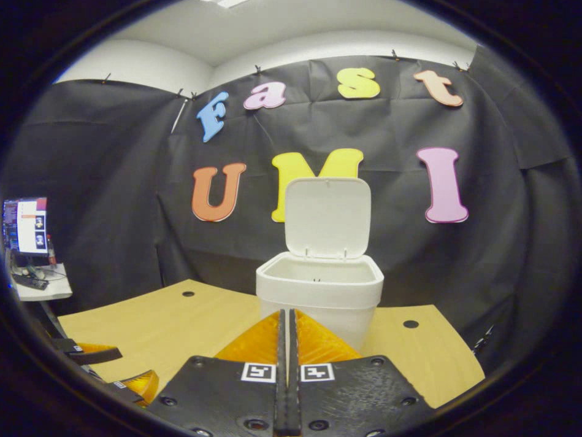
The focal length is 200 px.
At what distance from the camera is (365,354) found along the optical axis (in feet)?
1.185

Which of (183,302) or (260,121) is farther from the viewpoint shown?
(260,121)

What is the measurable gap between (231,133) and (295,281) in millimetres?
894

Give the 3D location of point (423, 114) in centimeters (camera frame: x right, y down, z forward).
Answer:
(52.2, -47.5, 53.4)

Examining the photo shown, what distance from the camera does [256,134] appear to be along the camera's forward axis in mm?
823

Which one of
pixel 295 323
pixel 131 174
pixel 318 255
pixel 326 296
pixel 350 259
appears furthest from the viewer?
pixel 131 174

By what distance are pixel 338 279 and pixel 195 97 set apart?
148.6 centimetres

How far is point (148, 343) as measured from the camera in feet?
1.057

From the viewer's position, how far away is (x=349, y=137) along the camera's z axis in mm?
666

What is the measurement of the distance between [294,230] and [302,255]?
71 millimetres

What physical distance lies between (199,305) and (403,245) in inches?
30.88

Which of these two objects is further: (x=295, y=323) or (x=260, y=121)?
(x=260, y=121)

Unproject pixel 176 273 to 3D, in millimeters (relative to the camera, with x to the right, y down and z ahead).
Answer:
(-651, 347, 934)

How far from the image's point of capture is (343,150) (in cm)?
67.2

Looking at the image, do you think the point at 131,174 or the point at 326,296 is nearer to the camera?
the point at 326,296

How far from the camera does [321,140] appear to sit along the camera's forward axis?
0.706 meters

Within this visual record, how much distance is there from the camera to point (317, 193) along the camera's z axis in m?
0.434

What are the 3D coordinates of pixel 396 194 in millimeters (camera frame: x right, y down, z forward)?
(356, -93, 591)

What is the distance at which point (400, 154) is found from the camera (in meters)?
0.589

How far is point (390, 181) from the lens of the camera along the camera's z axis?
60.3cm

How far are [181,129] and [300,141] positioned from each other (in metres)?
0.808

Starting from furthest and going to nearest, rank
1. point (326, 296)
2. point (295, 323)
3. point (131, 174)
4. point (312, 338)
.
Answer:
point (131, 174), point (326, 296), point (295, 323), point (312, 338)

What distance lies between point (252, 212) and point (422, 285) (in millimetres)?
742
